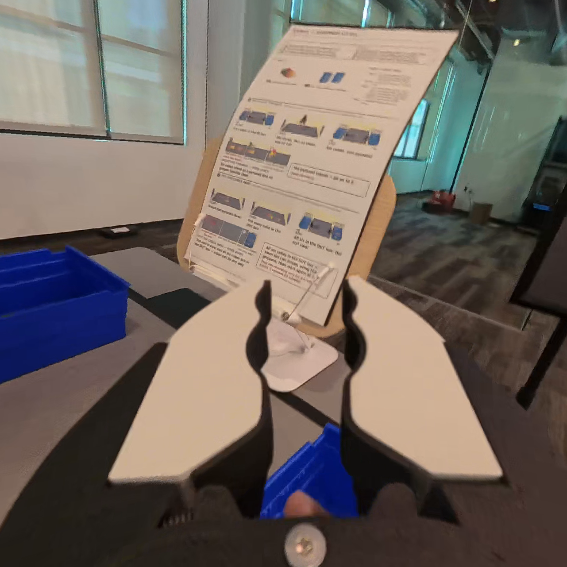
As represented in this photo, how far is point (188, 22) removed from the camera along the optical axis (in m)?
3.233

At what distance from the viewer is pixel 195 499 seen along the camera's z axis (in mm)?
59

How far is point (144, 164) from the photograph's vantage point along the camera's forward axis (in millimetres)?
3346

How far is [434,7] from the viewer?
15.770ft

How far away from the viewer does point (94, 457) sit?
0.223ft

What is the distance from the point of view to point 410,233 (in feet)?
15.868

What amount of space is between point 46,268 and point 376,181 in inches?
23.79

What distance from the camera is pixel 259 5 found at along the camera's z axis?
10.816 feet

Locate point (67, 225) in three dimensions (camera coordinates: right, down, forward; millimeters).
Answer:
(-1699, -442, 3033)

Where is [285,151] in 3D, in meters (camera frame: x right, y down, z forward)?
(0.007, -0.189, 0.528)

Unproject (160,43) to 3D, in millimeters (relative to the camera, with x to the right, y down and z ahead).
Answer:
(-998, -1997, 3181)

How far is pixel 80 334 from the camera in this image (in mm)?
561

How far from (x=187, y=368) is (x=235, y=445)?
26mm

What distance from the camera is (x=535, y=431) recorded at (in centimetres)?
6.6
